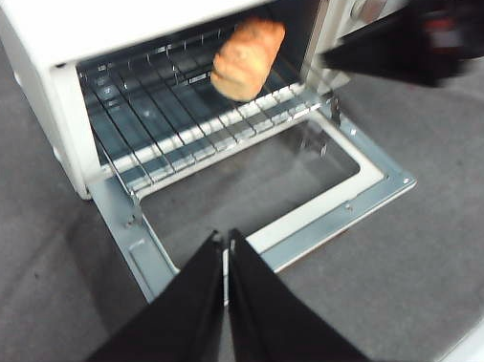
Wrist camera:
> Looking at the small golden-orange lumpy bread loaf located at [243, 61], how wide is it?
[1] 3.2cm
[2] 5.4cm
[2] 5.4cm
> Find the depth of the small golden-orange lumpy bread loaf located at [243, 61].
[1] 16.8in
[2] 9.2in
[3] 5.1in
[1] 16.8in
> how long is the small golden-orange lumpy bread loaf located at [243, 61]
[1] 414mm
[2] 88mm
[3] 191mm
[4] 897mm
[2] 88mm
